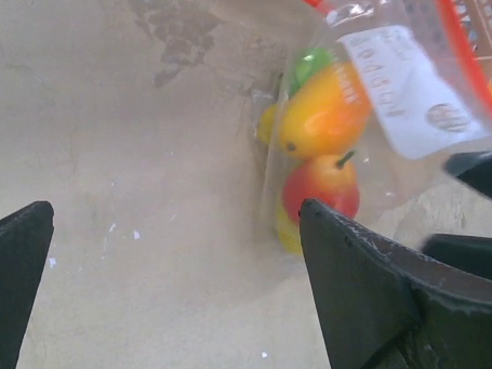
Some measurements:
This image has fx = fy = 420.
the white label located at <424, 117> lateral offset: 15.4 centimeters right
